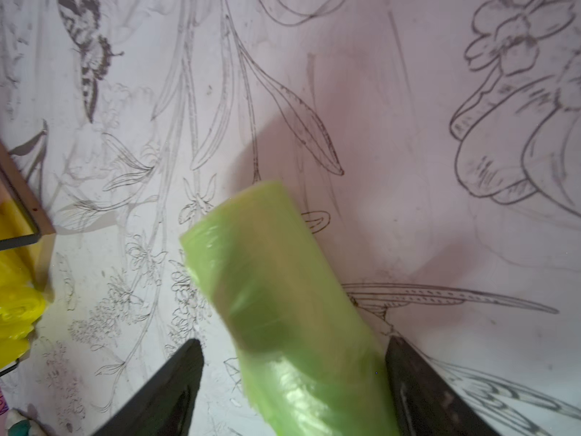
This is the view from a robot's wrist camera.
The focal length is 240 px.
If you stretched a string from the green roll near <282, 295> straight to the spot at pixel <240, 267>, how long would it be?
0.7 inches.
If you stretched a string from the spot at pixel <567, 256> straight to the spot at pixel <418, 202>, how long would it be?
1.9 inches.
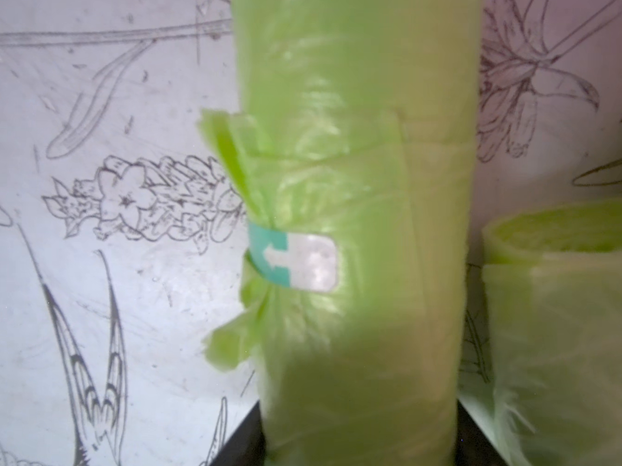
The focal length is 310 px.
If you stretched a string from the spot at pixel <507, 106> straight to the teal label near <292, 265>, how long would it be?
3.1 inches.
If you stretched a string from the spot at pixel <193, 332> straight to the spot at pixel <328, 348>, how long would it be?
2.8 inches.
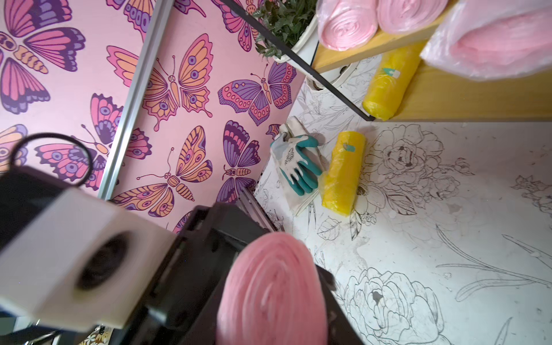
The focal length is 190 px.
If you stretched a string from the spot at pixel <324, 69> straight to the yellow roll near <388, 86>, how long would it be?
4.7 inches.
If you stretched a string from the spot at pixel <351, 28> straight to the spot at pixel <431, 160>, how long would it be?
8.1 inches.
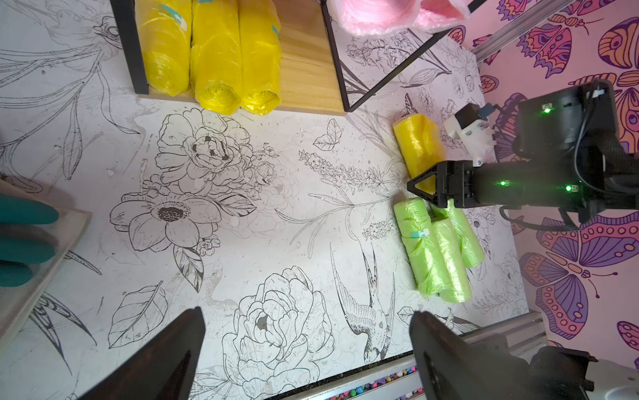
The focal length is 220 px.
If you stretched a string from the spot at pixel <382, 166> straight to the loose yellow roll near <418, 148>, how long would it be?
2.8 inches.
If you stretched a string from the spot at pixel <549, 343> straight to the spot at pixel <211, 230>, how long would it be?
32.9 inches.
